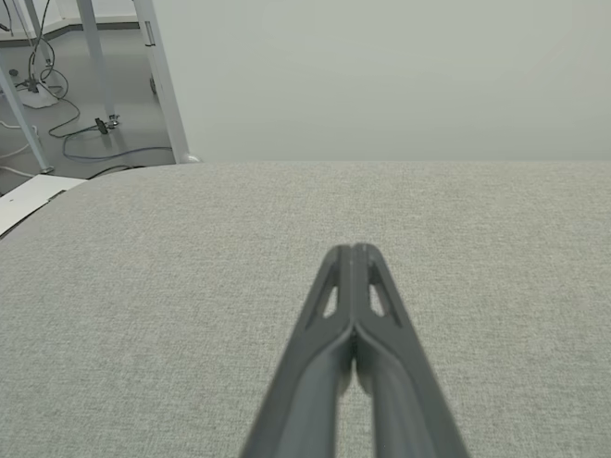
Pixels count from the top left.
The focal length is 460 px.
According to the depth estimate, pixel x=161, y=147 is 146 cm from the camera.
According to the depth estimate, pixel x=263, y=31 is 64 cm from the camera.
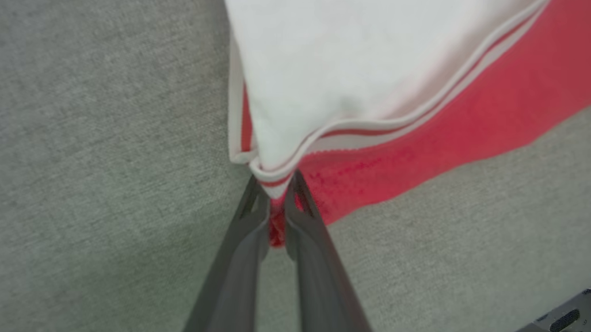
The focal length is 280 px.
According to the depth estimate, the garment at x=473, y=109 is 11 cm from the camera.
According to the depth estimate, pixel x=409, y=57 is 10 cm from the camera.
